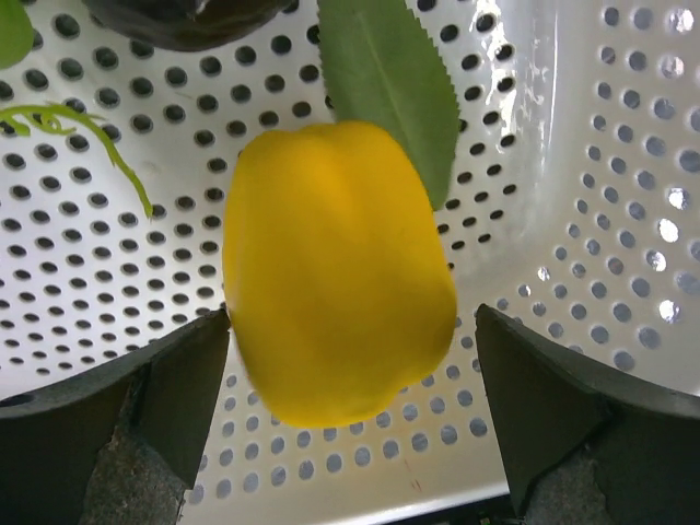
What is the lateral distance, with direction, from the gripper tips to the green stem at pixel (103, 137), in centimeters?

9 left

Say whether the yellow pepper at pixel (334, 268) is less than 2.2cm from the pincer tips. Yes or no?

no

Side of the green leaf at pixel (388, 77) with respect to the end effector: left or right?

right

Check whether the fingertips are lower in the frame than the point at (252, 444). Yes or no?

no

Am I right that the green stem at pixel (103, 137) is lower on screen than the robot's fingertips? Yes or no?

no

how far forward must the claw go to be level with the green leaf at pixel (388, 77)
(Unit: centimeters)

6

